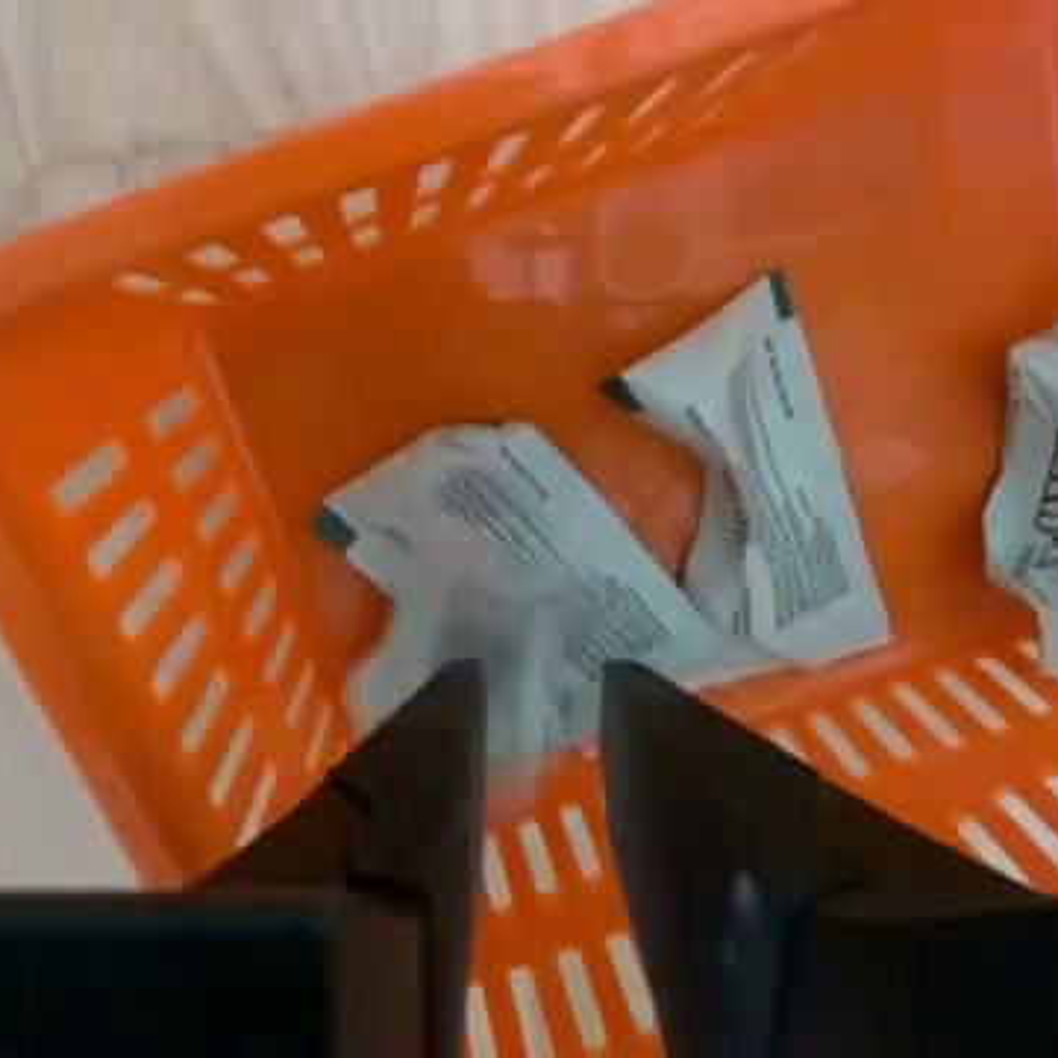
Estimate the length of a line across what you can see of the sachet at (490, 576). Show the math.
Real size: about 5.3 cm
Endpoints: (412, 442), (586, 739)
Apparent size = sqrt((586 - 412)^2 + (739 - 442)^2) = 344 px
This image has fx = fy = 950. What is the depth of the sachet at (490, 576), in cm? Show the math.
Distance = focal length * real size / apparent size = 950 * 5.3 / 344 = 14.6 cm
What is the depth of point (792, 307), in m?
0.133
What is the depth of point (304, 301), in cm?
13.1
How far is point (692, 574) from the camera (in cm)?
14.6
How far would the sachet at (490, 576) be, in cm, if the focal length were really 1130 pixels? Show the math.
Distance = focal length * real size / apparent size = 1130 * 5.3 / 344 = 17.4 cm
